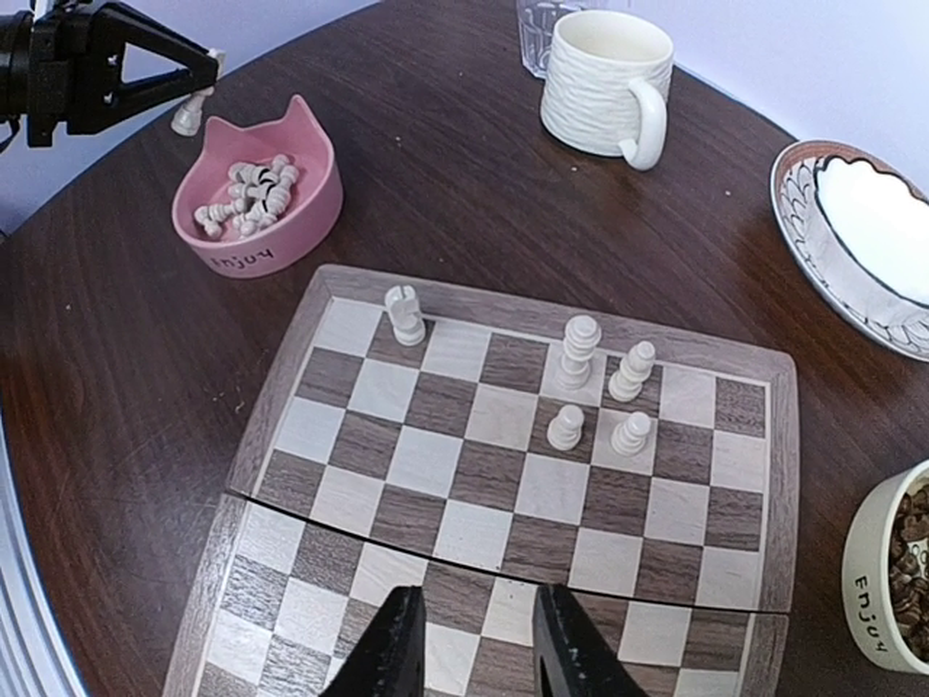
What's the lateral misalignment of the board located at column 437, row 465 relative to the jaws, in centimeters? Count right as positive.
-1.8
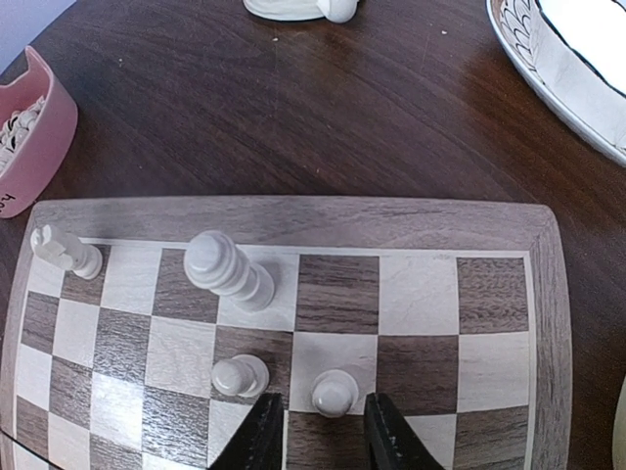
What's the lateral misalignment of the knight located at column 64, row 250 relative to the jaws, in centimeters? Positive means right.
-10.7
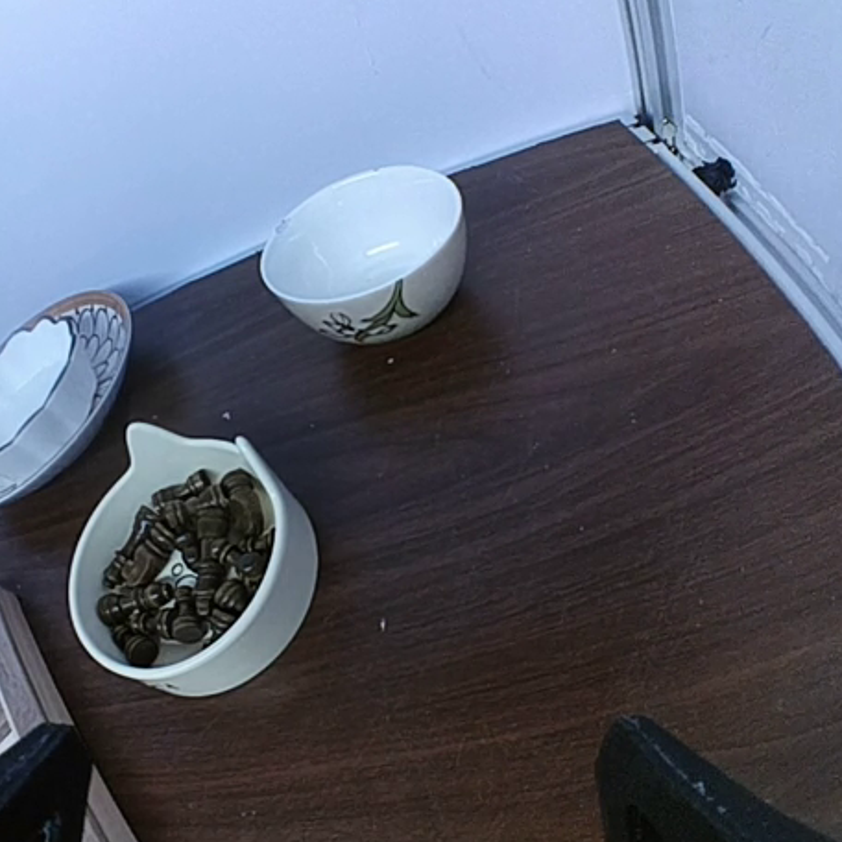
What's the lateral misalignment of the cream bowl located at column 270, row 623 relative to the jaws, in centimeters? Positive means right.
-3.0
